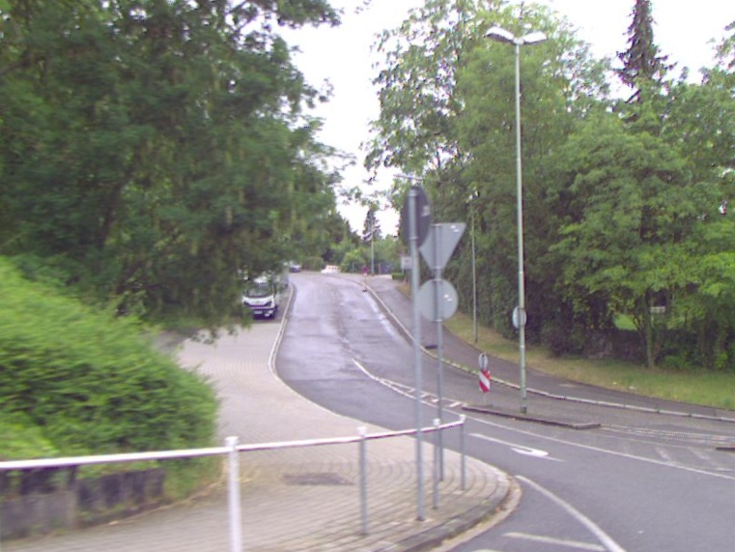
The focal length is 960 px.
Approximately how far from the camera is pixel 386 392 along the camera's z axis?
3115 cm

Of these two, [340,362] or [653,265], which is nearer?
[653,265]

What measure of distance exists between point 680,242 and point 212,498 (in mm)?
28728

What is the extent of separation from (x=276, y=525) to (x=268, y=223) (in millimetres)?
6060

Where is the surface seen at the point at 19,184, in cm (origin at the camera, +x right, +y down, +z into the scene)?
(-494, -125, 1346)

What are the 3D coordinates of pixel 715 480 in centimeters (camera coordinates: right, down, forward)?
(529, 303, 1486)

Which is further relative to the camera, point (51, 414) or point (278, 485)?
point (278, 485)

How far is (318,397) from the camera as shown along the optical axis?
29506mm

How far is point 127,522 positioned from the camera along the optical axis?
8.69m

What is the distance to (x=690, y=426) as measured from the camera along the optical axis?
26.7m

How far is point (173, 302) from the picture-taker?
46.0ft

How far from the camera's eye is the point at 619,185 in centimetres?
4094

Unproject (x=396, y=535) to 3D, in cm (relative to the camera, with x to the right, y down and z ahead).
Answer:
(26, 224, 847)

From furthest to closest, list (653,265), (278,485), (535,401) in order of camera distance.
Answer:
1. (653,265)
2. (535,401)
3. (278,485)

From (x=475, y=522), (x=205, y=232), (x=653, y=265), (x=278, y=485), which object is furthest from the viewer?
(x=653, y=265)

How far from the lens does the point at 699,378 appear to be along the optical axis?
117ft

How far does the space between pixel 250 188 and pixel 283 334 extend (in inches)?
1534

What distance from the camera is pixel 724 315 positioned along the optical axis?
3655 cm

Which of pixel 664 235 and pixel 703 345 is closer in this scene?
pixel 703 345

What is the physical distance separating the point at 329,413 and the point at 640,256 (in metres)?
15.9

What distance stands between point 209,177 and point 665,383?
25.8 m

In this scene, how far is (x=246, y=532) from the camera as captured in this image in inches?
329

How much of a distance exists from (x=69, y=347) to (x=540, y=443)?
13091 mm
